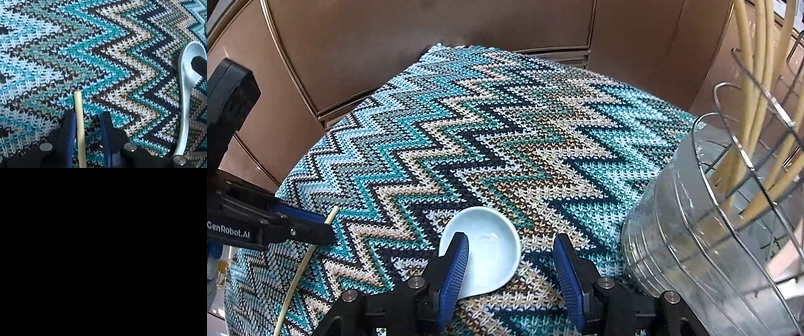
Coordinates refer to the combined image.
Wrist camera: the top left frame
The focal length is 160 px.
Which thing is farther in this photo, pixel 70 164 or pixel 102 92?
pixel 102 92

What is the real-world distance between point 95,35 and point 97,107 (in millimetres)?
61

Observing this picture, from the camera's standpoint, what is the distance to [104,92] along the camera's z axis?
0.445 ft

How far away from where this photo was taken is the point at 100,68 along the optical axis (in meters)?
0.137

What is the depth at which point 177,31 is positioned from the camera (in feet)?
0.617

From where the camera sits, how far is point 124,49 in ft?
0.489

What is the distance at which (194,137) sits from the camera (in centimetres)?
18.5

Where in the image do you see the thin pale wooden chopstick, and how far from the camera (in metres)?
(81, 149), 0.118 metres

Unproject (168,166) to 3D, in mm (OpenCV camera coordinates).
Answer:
(34, 44, 73)

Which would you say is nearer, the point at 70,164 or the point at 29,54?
the point at 70,164

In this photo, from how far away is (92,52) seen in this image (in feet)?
0.442

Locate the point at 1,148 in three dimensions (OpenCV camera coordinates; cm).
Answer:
(-7.2, 4.9, 9.6)

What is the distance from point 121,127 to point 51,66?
7.8cm

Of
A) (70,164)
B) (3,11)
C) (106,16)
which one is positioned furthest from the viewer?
(106,16)

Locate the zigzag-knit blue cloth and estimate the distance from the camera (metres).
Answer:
[37,13], 0.117 metres

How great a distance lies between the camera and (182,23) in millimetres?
197

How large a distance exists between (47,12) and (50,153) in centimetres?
10.8

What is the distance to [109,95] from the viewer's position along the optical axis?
138 millimetres

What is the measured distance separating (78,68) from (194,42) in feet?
0.443
